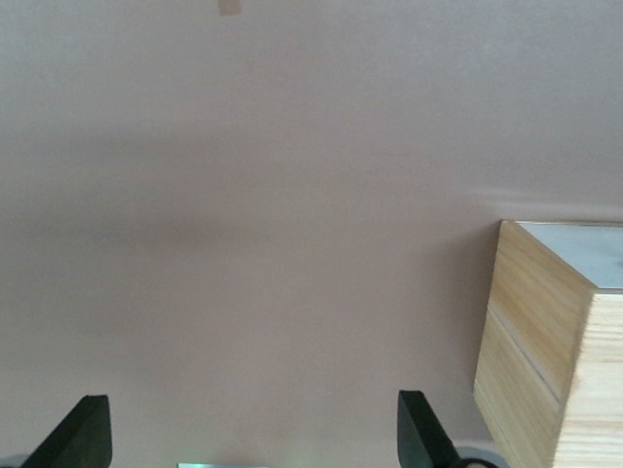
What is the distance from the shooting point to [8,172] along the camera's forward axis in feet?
1.913

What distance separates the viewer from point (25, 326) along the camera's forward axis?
65.6 cm

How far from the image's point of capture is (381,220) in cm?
60.7

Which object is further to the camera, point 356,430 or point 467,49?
point 356,430

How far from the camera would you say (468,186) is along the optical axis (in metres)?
0.593

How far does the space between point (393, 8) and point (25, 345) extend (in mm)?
649

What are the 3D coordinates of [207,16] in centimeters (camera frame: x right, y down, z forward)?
(-11.6, -24.1, 52.6)

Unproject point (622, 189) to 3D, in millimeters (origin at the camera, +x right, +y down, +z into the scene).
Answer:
(370, -54, 595)

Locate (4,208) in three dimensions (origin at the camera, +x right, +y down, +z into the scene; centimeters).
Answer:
(-39.2, -3.3, 59.9)

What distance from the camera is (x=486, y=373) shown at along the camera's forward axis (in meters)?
0.640

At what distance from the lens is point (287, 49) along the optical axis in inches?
21.21

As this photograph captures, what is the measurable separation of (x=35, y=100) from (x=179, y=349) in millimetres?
367

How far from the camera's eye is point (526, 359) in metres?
0.526

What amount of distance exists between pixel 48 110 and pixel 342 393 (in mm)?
531

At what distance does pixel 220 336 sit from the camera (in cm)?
66.1

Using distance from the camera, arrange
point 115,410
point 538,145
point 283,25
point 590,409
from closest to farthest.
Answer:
point 590,409 → point 283,25 → point 538,145 → point 115,410

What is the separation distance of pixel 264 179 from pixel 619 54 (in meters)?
0.420

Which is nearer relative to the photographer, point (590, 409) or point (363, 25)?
point (590, 409)

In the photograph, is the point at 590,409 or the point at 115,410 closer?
the point at 590,409

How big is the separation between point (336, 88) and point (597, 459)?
44.7 centimetres

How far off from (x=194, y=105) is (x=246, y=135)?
0.227ft

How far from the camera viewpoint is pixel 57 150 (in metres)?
0.575

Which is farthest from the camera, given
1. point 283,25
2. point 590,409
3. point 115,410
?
point 115,410
